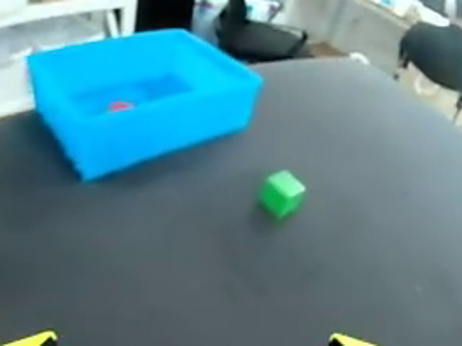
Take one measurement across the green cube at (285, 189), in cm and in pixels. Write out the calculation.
Actual span ≈ 4.3 cm
Opposite edges: (266, 209), (296, 178)
Span in the image = sqrt((296 - 266)^2 + (209 - 178)^2) = 43 px
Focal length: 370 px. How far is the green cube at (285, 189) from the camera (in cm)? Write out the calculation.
Distance = focal length * actual span / span in the image = 370 * 4.3 / 43 = 37.0 cm
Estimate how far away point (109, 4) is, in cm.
132.9
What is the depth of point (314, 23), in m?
2.788
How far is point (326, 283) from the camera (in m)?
0.307
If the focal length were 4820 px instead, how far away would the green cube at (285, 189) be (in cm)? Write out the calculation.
Distance = focal length * actual span / span in the image = 4820 * 4.3 / 43 = 482.0 cm
